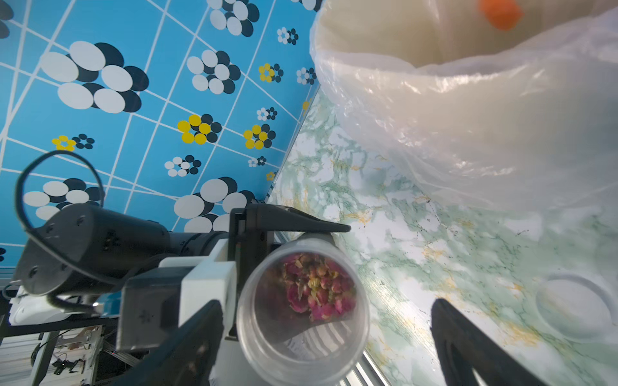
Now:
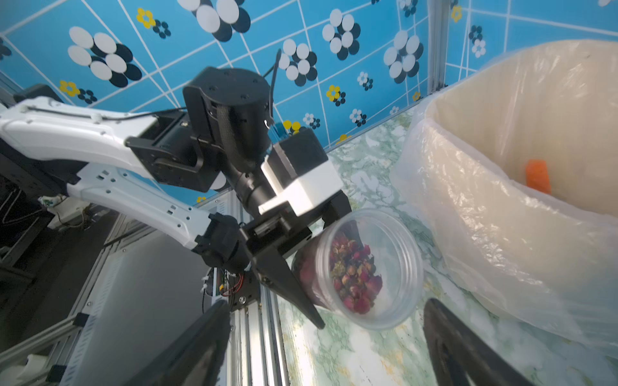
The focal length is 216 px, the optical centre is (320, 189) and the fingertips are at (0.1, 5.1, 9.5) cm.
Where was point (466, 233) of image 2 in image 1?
[415, 155]
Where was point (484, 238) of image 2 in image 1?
[434, 151]
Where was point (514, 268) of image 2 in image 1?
[480, 166]
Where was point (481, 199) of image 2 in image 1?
[403, 111]
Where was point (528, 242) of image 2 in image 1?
[475, 130]
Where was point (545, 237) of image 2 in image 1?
[489, 114]
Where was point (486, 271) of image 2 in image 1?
[459, 183]
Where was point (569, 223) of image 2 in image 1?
[502, 80]
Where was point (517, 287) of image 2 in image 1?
[495, 183]
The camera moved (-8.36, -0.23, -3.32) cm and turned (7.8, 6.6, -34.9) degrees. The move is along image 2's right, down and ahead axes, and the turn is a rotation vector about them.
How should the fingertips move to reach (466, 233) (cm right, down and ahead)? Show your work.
In image 1: (415, 155)
Lens distortion: small
With the camera's turn undone = (415, 155) rotated by (-7.8, -6.6, 34.9) degrees = (382, 235)
Disparity in x = 382 − 466 = -84 px
Pixels from centre = 382 − 320 = 62 px
Depth = (focal length × move right − pixels from centre × move ahead) / disparity = (216 × (-8.36) − 62 × (-3.32)) / (-84) = (-1805.76 − (-205.84)) / (-84) = -1599.92 / (-84) = 19.0 cm
Right of the camera ≈ 12.7 cm
Down from the camera ≈ 3.6 cm
Offset = (right, down, depth) − fingertips = (12.7, 3.6, 19.0) − (0.1, 5.1, 9.5) = (12.6, -1.5, 9.5) cm
Would the fingertips close on that exact spot? no
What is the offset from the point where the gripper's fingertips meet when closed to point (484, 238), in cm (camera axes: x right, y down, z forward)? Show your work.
In image 1: (434, 151)
Lens distortion: small
With the camera's turn undone = (434, 151) rotated by (-7.8, -6.6, 34.9) degrees = (398, 241)
Disparity in x = 398 − 484 = -86 px
Pixels from centre = 398 − 320 = 78 px
Depth = (focal length × move right − pixels from centre × move ahead) / disparity = (216 × (-8.36) − 78 × (-3.32)) / (-86) = (-1805.76 − (-258.96)) / (-86) = -1546.8 / (-86) = 18.0 cm
Right of the camera ≈ 13.6 cm
Down from the camera ≈ 3.9 cm
Offset = (right, down, depth) − fingertips = (13.6, 3.9, 18.0) − (0.1, 5.1, 9.5) = (13.5, -1.2, 8.5) cm
Would the fingertips close on that exact spot? no
